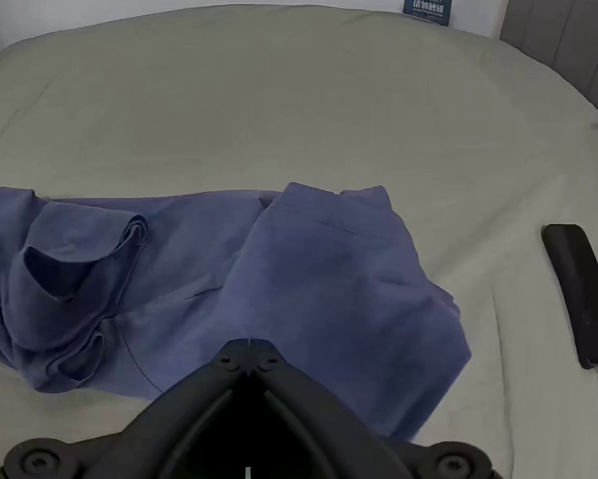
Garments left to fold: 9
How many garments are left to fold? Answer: There are 9 garments left to fold.
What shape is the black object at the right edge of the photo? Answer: It is long and narrow with rounded corners.
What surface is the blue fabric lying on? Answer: A bed with a pale sheet
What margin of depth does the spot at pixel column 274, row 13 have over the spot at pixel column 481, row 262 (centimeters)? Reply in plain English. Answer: Relative to the camera, the spot at pixel column 274, row 13 is deeper than the spot at pixel column 481, row 262 by 41.5 cm.
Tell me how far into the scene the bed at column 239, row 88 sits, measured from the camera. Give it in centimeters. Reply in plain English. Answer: The camera sees the bed at column 239, row 88 at a depth of 35.3 cm.
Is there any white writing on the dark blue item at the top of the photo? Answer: Yes, there is white writing on it.
